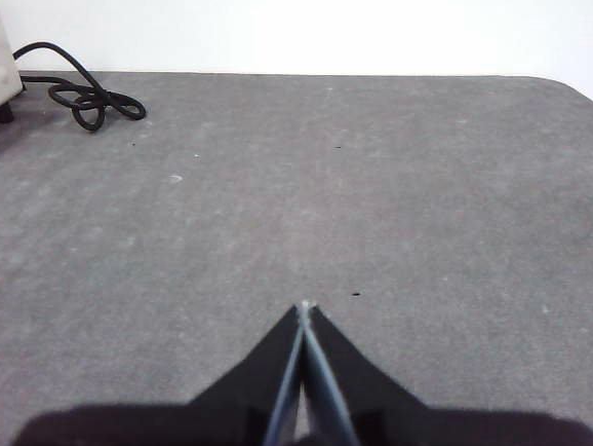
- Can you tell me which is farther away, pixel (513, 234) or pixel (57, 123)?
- pixel (57, 123)
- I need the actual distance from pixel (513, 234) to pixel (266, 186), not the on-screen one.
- ~220 mm
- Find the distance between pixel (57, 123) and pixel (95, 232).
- ~257 mm
